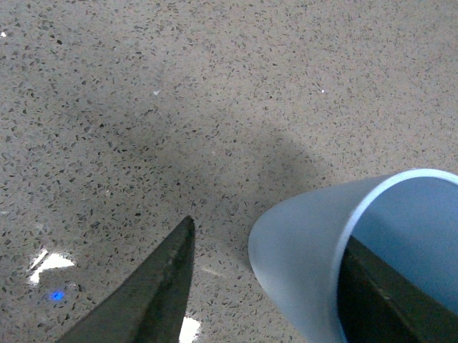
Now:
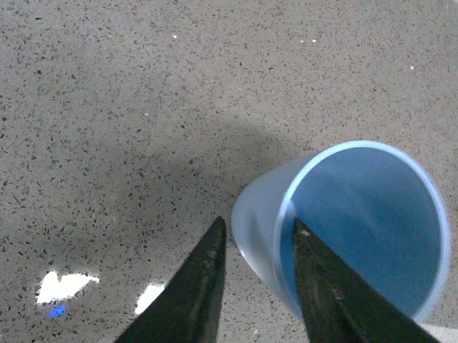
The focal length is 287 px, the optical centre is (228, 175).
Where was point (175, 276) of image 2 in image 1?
on the gripper
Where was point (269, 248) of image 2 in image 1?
moved
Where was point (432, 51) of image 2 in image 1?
out of view
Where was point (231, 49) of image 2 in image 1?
[400, 127]
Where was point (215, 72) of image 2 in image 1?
[386, 143]
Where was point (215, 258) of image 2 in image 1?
on the gripper
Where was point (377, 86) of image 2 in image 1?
out of view
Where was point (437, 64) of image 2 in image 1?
out of view
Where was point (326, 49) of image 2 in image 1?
out of view
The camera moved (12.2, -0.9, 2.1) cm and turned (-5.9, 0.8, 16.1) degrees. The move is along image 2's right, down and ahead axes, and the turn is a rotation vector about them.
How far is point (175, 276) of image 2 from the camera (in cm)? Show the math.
In image 1: it moves with the camera, so can't triangulate
Depth by eye ≈ 7.1 cm
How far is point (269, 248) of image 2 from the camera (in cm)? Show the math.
In image 1: it moved, so can't triangulate
Depth by eye ≈ 9.7 cm
